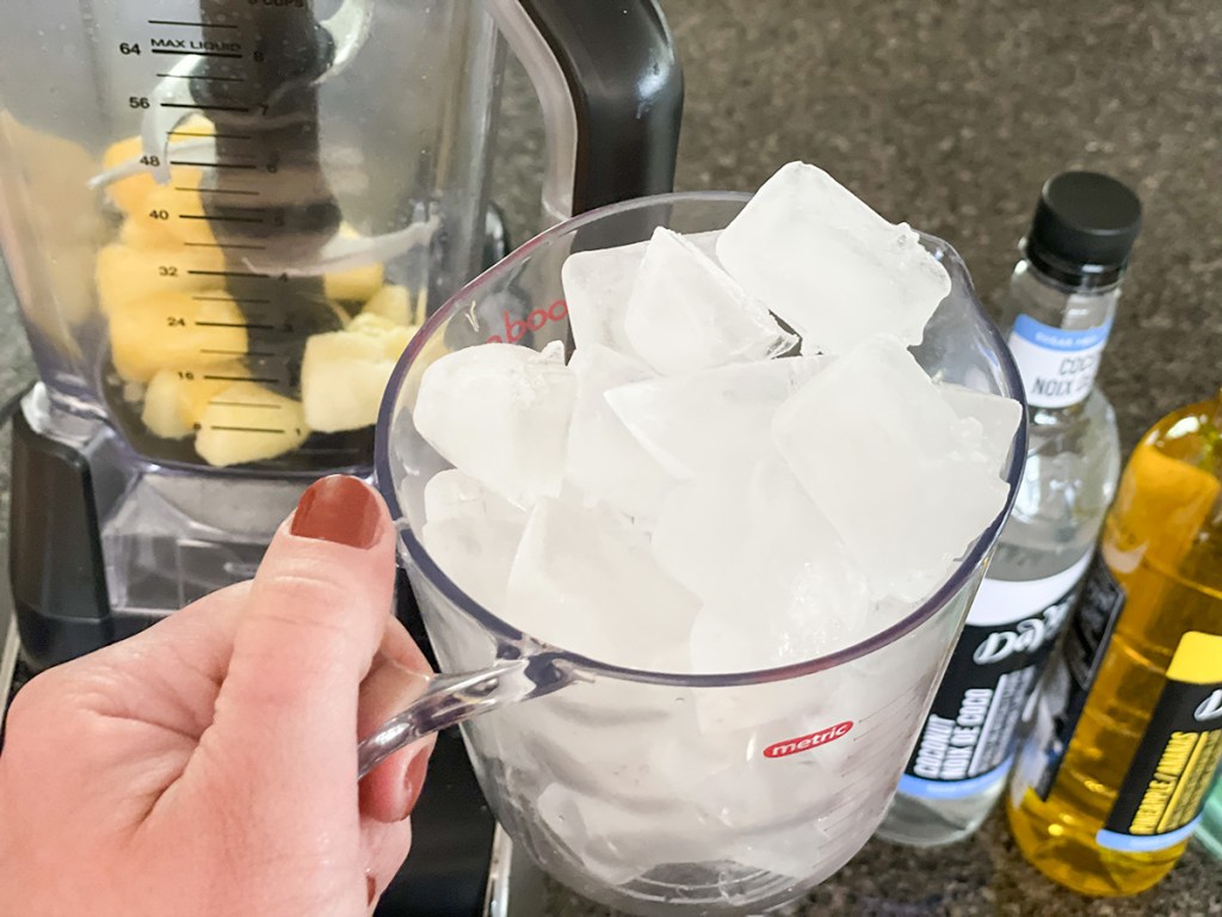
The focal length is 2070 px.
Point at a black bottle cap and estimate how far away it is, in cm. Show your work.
Location: (1084, 229)
Edges: (1053, 277), (1115, 179)
Apparent size = sqrt((1115 - 1053)^2 + (277 - 179)^2) = 116 px
Real size: about 3.7 cm
Depth = focal length * real size / apparent size = 2070 * 3.7 / 116 = 66.0 cm
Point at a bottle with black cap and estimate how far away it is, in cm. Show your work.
Location: (1041, 515)
Edges: (949, 843), (1110, 177)
Apparent size = sqrt((1110 - 949)^2 + (843 - 177)^2) = 685 px
Real size: about 23.6 cm
Depth = focal length * real size / apparent size = 2070 * 23.6 / 685 = 71.3 cm
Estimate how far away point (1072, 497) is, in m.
0.717
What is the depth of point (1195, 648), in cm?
67.9
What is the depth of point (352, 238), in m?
0.709
